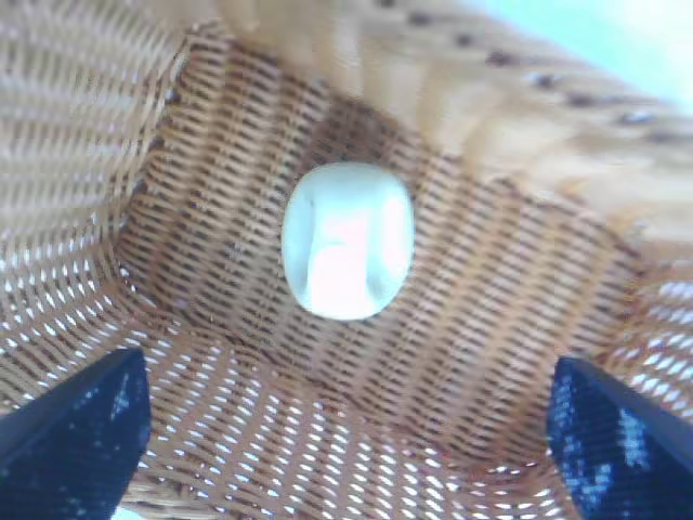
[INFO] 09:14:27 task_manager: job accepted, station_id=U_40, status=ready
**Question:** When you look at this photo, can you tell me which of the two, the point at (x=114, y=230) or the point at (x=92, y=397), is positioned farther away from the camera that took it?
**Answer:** the point at (x=114, y=230)

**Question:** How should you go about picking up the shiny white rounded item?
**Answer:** Centre your grip on it and close gently from both sides, since its smooth surface could slip.

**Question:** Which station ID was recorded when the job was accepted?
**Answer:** U_40

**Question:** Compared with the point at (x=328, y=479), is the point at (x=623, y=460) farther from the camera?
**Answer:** no

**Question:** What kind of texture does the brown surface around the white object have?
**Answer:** It has a woven, wicker-like texture with rows of interlaced strands.

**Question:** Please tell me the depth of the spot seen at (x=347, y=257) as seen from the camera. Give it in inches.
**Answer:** approx. 8.1 inches

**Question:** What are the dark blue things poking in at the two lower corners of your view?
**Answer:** They look like the fingers of your own gripper.

